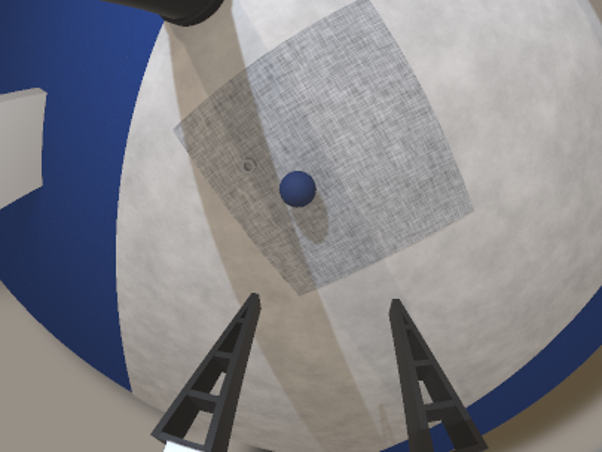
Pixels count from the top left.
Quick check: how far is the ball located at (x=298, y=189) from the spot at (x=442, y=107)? 18 centimetres.
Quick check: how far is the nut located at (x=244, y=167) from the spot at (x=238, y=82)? 10 centimetres.
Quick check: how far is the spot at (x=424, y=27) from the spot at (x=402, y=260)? 29 centimetres.
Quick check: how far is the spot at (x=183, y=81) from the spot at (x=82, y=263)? 240 centimetres.
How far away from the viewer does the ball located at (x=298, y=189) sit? 27 centimetres.
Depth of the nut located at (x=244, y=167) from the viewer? 30 centimetres.
